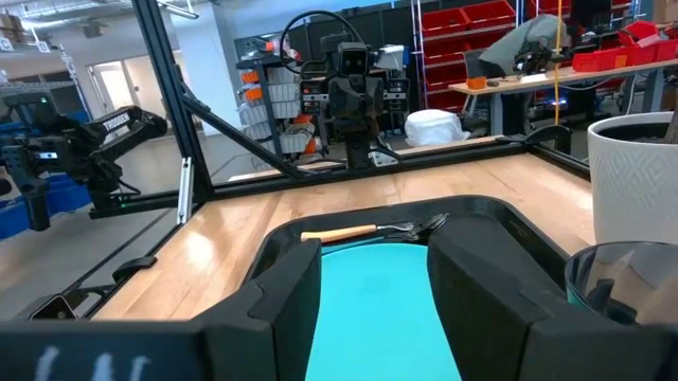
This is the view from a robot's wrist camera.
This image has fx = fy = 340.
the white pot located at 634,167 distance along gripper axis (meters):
0.182
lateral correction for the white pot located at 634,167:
right
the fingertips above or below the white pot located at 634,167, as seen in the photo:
below
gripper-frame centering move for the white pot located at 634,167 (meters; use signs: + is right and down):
(0.239, 0.025)
